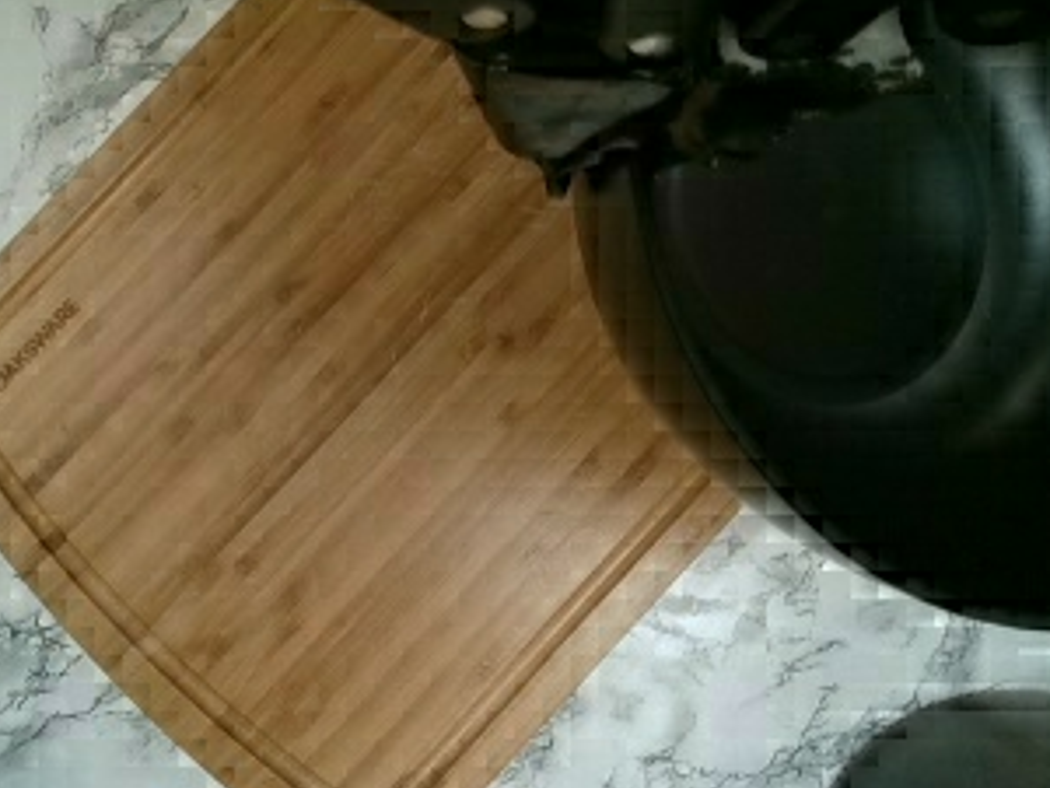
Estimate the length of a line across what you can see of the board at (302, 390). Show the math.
Actual size: about 29.6 cm
Endpoints: (78, 176), (592, 667)
Size in the image = sqrt((592 - 78)^2 + (667 - 176)^2) = 711 px
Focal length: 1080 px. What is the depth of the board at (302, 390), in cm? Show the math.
Distance = focal length * actual size / size in the image = 1080 * 29.6 / 711 = 45.0 cm
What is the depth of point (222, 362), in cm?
44.7
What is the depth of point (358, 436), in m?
0.44
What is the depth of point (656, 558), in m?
0.43
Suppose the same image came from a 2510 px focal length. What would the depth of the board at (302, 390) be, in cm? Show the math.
Distance = focal length * actual size / size in the image = 2510 * 29.6 / 711 = 104.5 cm
